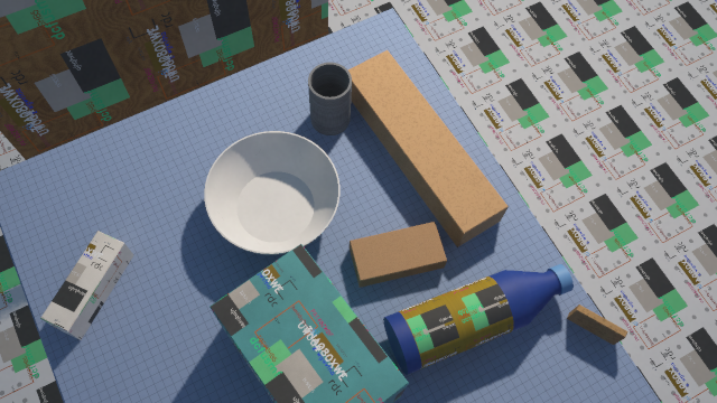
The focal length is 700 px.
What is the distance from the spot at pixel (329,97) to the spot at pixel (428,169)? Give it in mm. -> 133
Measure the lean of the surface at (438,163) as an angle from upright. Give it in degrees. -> 90
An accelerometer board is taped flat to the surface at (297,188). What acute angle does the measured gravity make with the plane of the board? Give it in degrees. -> 90
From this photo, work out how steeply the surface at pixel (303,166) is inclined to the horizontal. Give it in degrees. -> 52
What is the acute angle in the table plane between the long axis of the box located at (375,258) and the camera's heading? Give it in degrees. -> 72
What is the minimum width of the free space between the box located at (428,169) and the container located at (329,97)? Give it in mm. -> 10
